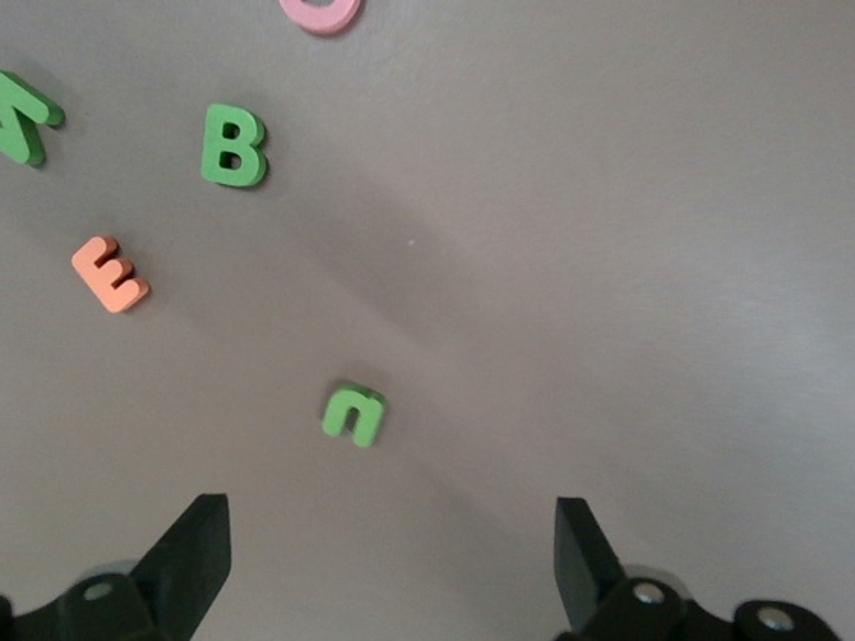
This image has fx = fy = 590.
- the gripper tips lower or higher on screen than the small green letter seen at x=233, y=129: lower
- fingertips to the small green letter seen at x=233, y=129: left: 7.1cm, up: 13.0cm, forward: 9.1cm
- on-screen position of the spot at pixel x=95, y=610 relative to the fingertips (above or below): below
